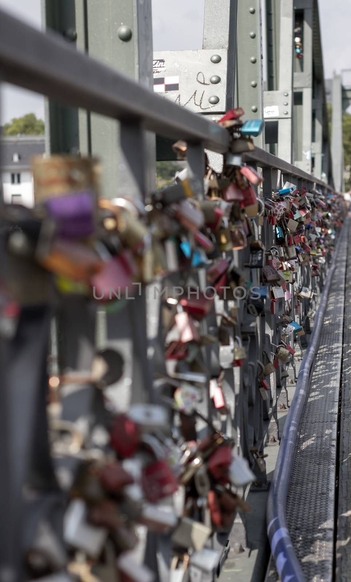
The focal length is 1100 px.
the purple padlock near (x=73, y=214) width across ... 41 mm
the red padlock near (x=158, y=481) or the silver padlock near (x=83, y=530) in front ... the silver padlock
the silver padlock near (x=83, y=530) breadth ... 34 mm
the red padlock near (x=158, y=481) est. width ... 42 mm
